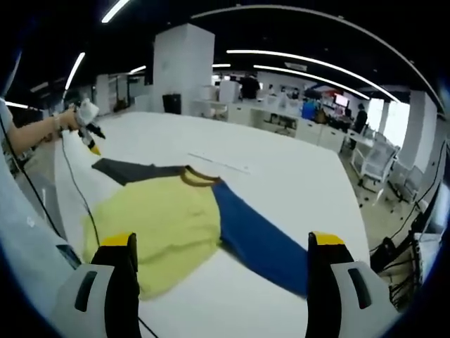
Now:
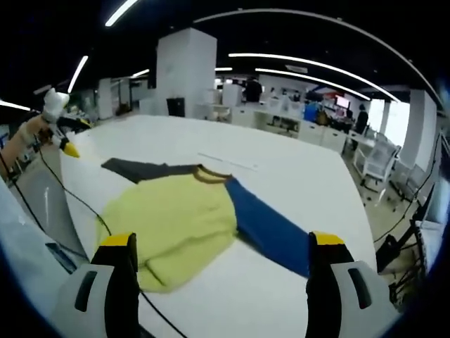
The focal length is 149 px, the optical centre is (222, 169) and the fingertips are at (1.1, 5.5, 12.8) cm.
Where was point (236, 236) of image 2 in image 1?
[219, 246]
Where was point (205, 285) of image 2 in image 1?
[186, 294]
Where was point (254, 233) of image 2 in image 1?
[237, 242]
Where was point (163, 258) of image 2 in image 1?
[145, 265]
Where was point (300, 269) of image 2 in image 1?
[284, 281]
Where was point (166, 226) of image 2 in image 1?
[149, 232]
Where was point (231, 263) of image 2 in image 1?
[212, 273]
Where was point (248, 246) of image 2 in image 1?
[231, 256]
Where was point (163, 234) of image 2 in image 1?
[145, 241]
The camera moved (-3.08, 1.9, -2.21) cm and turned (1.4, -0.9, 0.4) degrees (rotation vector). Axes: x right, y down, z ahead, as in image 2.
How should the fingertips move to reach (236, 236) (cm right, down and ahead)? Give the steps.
In image 1: (219, 246)
Lens distortion: too large to triangulate
Depth by eye ≈ 30.3 cm
Right of the camera ≈ 3.2 cm
Down from the camera ≈ 14.7 cm
From the fingertips = (right, down, depth) - fingertips = (3.2, 14.7, 30.3) - (1.1, 5.5, 12.8) = (2.1, 9.2, 17.5) cm
Between the fingers? no
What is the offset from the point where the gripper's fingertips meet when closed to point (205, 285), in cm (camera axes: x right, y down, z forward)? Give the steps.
In image 1: (186, 294)
Lens distortion: too large to triangulate
Depth by eye ≈ 20.2 cm
Right of the camera ≈ -2.9 cm
Down from the camera ≈ 20.1 cm
From the fingertips = (right, down, depth) - fingertips = (-2.9, 20.1, 20.2) - (1.1, 5.5, 12.8) = (-4.0, 14.6, 7.4) cm
Between the fingers? no
